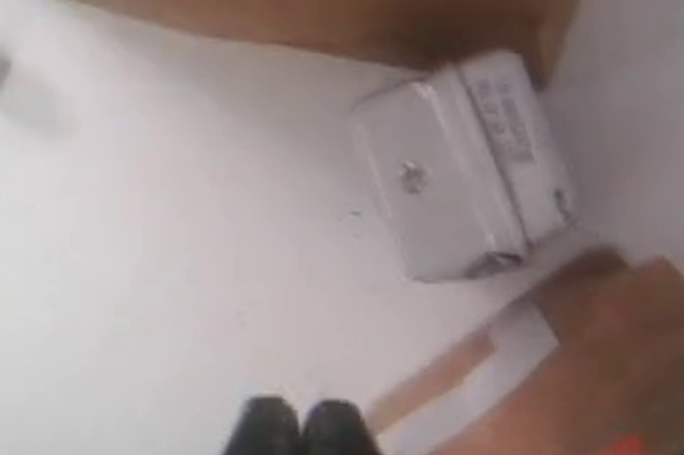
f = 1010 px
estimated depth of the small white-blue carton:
24 centimetres
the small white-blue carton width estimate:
4 centimetres
